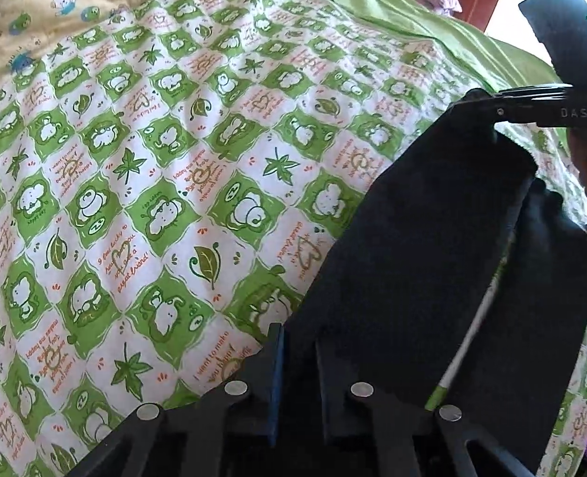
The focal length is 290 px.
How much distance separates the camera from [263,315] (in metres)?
0.15

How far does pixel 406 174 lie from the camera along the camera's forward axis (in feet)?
0.61

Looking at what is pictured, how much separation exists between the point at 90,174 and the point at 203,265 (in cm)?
11.9

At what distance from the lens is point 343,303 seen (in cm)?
14.5

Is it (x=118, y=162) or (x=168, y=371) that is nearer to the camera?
(x=168, y=371)

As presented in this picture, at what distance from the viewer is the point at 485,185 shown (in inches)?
6.92

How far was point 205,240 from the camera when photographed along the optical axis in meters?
0.17

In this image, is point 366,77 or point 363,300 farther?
point 366,77

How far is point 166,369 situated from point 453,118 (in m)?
0.25

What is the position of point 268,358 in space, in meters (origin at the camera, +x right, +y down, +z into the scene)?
(-0.009, 0.042, 0.094)

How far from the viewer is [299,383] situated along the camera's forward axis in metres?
0.12

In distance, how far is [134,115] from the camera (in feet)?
0.66

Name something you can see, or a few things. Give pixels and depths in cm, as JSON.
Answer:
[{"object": "dark pants", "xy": [422, 234], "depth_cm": 16.7}]

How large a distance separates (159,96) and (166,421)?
0.817 feet

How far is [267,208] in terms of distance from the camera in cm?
18.4

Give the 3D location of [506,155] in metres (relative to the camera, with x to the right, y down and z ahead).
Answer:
(0.167, -0.069, 0.176)

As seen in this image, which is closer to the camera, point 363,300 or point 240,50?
point 363,300

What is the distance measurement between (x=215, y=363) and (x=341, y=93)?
0.779ft
